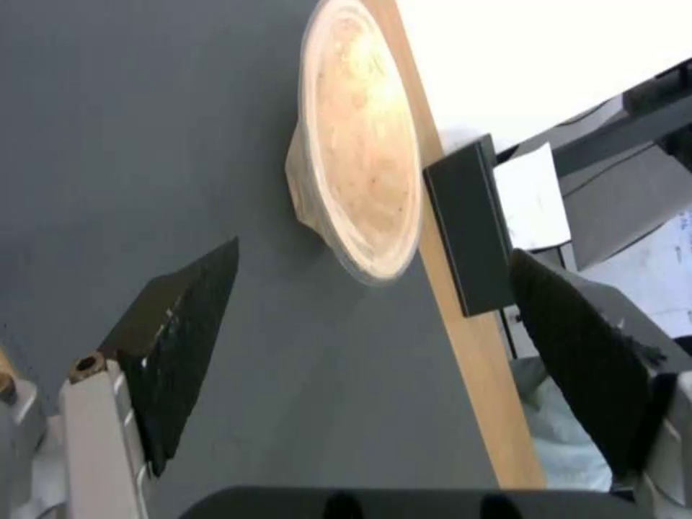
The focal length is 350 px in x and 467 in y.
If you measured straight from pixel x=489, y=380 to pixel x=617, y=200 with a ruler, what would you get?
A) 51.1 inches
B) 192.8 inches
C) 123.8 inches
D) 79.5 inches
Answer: A) 51.1 inches
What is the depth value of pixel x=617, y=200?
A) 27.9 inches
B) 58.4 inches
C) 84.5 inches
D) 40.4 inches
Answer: B) 58.4 inches
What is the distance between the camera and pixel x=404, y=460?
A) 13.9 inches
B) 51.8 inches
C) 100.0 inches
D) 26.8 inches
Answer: A) 13.9 inches
